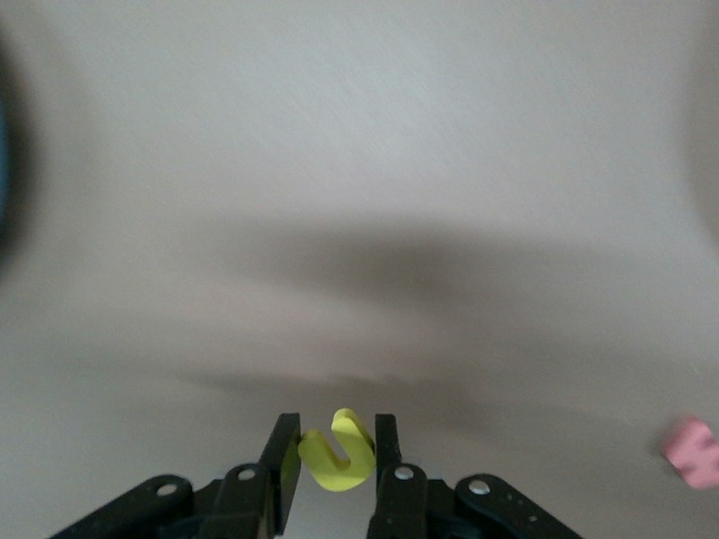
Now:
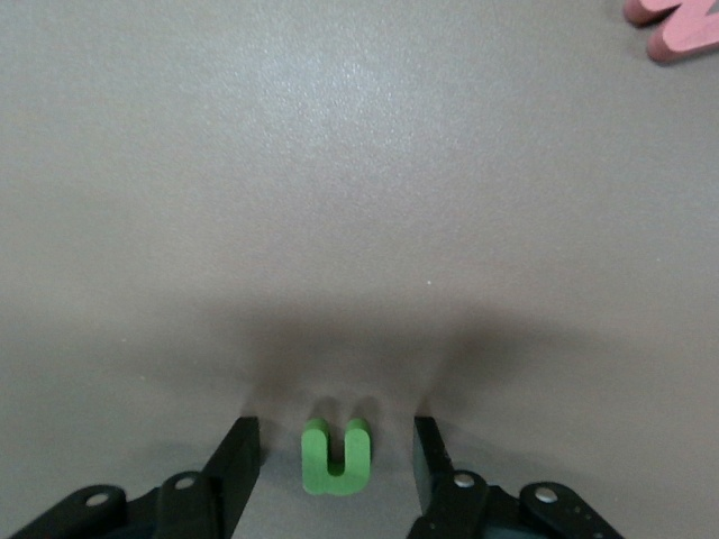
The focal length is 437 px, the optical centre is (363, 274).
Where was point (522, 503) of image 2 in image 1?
on the gripper
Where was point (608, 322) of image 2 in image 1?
out of view
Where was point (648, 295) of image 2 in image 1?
out of view
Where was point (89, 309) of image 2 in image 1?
out of view
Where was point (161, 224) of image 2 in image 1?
out of view
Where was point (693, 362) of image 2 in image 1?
out of view
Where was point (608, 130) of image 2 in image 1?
[659, 516]
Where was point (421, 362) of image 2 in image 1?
out of view
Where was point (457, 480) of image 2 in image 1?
on the gripper
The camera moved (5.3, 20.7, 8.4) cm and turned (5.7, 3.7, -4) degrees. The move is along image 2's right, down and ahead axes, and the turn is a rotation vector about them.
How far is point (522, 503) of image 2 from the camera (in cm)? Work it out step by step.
Same point in image 1: it moves with the camera, so can't triangulate
Depth by eye ≈ 10.4 cm
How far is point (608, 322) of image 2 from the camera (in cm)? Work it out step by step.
Same point in image 1: out of view, so can't triangulate
Depth by eye ≈ 14.7 cm
